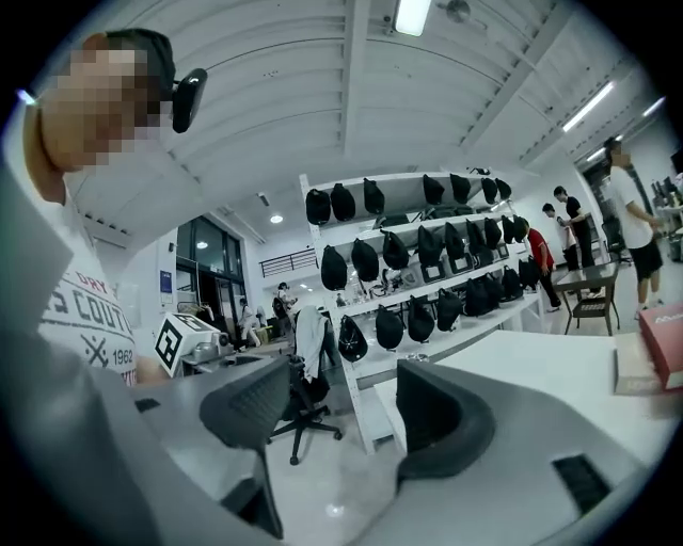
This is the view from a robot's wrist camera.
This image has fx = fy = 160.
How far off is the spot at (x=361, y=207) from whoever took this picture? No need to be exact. 1.3 metres
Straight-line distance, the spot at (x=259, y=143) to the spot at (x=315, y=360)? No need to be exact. 2.2 metres
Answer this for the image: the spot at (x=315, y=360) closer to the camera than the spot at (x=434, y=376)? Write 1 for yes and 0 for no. 0
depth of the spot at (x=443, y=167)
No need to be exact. 2.1 metres
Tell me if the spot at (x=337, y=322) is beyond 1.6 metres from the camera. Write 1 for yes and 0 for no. 0
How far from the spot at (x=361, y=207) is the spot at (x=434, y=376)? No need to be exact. 1.4 metres
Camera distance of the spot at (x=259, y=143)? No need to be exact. 1.3 metres
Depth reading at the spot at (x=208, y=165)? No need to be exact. 1.3 metres
